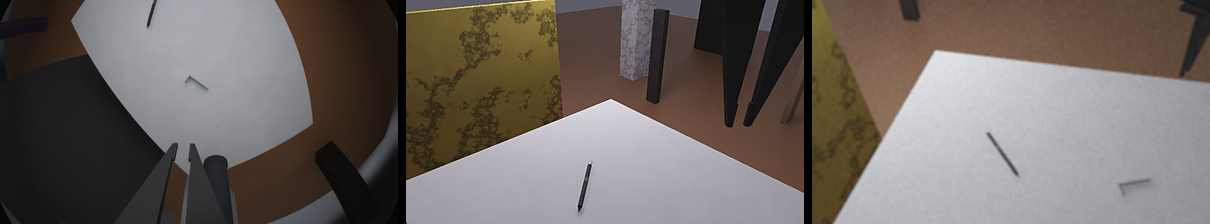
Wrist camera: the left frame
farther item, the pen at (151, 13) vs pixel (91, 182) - Pixel (91, 182).
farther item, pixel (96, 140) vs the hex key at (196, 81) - Pixel (96, 140).
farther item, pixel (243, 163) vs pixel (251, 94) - Pixel (243, 163).
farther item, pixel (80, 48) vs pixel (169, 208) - Pixel (169, 208).
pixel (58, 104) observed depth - 33.4 centimetres.
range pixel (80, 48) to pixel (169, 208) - 260.6 centimetres.
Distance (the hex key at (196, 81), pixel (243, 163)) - 125.0 centimetres.
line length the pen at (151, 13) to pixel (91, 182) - 58.4 centimetres.
